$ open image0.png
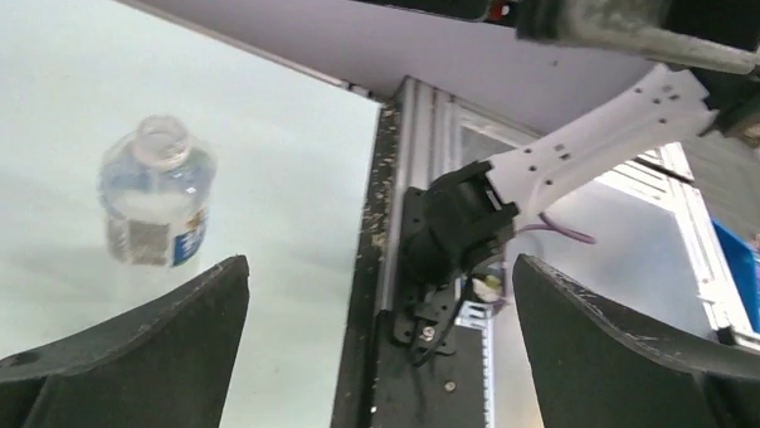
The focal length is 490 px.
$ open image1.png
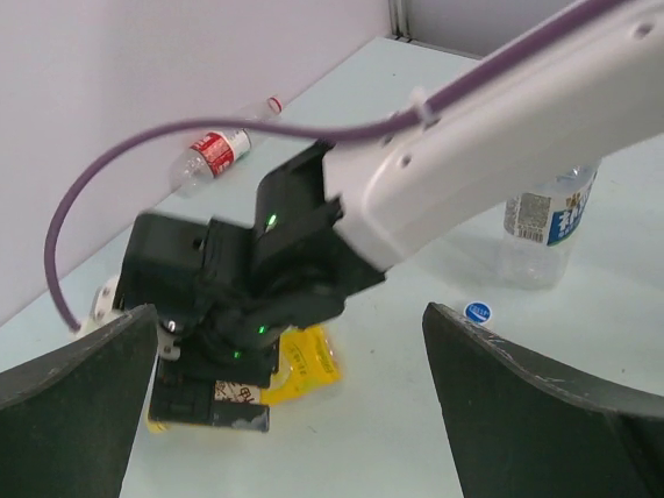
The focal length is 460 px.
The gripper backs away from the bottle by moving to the left.
